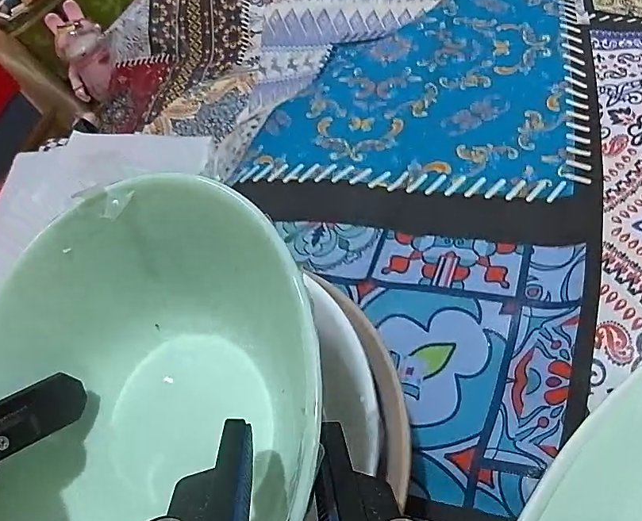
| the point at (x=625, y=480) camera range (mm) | 103 |
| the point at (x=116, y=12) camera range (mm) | 1230 |
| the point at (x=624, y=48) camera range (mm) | 237 |
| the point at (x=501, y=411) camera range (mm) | 157 |
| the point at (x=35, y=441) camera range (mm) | 134 |
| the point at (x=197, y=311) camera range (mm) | 155 |
